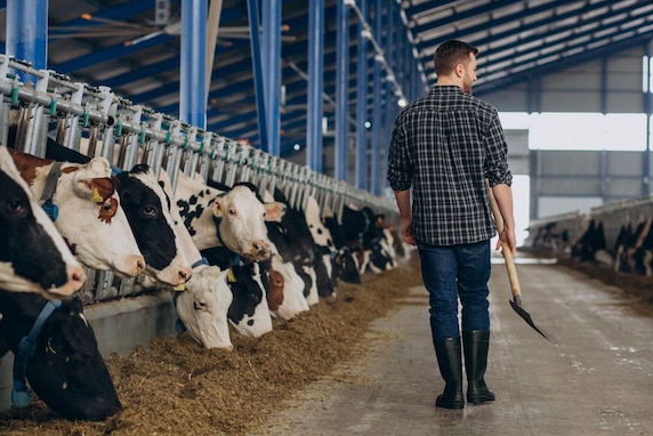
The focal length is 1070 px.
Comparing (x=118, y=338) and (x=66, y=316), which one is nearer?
(x=66, y=316)

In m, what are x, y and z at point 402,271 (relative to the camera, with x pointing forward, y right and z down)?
(20.24, 1.44, 1.01)

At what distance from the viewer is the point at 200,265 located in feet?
22.3

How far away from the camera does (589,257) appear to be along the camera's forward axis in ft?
88.8

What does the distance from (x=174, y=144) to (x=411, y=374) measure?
247 cm

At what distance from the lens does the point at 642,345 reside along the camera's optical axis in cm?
886

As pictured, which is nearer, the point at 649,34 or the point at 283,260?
the point at 283,260

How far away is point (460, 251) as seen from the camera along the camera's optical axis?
5977mm

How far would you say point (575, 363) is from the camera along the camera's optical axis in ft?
24.9

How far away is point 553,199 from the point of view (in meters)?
54.1

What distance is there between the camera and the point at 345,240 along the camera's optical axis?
1474cm

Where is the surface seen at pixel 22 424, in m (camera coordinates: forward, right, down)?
(4.40, -1.26, 0.85)

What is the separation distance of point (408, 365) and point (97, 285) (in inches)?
87.8

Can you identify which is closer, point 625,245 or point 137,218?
point 137,218

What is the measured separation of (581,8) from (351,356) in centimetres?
3512

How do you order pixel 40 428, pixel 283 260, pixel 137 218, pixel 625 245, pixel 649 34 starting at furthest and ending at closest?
1. pixel 649 34
2. pixel 625 245
3. pixel 283 260
4. pixel 137 218
5. pixel 40 428

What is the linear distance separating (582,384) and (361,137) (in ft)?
66.6

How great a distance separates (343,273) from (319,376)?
25.8ft

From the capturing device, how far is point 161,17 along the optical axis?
1909cm

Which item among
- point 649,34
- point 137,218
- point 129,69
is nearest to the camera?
point 137,218

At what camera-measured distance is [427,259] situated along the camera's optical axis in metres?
6.02

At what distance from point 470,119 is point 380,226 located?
1078cm

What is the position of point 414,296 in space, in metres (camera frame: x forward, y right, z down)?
(15.09, 1.25, 1.11)
